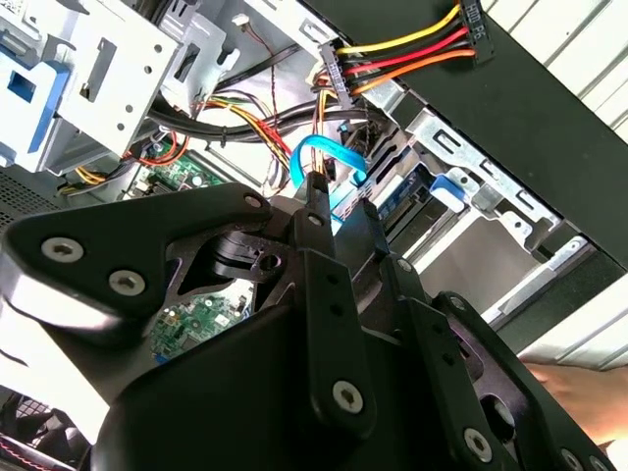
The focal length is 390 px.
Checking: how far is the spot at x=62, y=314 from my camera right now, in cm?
6.3 centimeters

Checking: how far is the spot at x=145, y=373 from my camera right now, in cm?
6.4 centimeters

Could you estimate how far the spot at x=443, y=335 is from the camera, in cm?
9.3 centimeters

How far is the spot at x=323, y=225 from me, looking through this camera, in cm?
12.0 centimeters

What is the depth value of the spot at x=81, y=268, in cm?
6.6 centimeters

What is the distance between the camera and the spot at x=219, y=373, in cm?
6.7 centimeters

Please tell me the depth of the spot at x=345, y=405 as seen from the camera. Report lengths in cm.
6.3 centimeters

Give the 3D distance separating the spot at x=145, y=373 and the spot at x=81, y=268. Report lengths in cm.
2.1 centimeters

